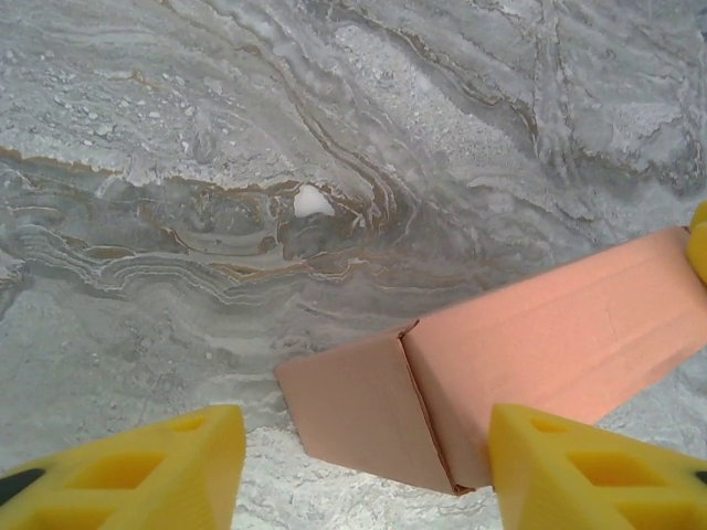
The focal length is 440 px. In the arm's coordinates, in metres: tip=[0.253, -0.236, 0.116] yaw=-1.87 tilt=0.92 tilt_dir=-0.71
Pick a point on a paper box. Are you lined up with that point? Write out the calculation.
Paper box: at (568, 341)
Spot straight below the gripper: (252, 430)
Offset right in the image ≈ 0.062 m
Offset up in the image ≈ 0.023 m
Image right, in the arm's axes = (cos(yaw), sin(yaw)) = (cos(-1.87), sin(-1.87)) = (-0.295, -0.956)
Image up, in the arm's axes = (-sin(yaw), cos(yaw)) = (0.956, -0.295)
Move = offset right × image right + offset up × image up = 0.062 × (-0.295, -0.956) + 0.023 × (0.956, -0.295) = (0.004, -0.066) m
Target = tip + move = (0.253, -0.236) + (0.004, -0.066) = (0.257, -0.302) m
Distance to move = √(0.004² + (-0.066)²) = 0.066 m
Lined up (within 0.02 m)? 0.066 ≥ 0.02, so no
